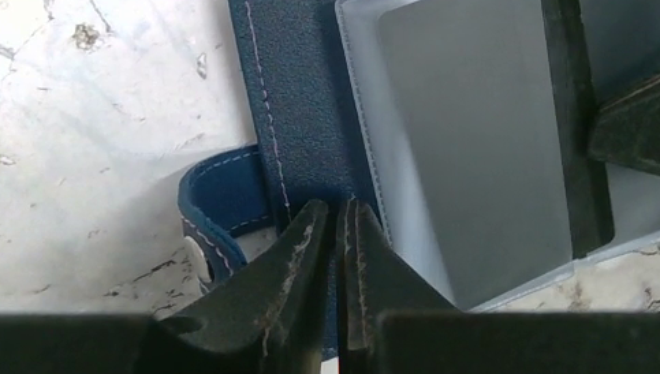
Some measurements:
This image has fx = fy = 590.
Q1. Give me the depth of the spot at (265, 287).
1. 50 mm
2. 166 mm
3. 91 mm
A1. 3

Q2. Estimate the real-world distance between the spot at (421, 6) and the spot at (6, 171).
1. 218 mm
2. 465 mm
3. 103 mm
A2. 3

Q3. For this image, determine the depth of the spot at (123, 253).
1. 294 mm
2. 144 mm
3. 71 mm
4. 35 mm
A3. 2

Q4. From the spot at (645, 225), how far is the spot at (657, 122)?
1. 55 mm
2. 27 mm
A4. 1

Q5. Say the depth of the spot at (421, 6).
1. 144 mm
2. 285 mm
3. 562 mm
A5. 1

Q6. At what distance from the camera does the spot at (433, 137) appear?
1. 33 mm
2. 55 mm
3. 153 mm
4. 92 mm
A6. 3

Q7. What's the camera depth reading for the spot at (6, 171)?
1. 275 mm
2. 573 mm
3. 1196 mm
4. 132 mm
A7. 4

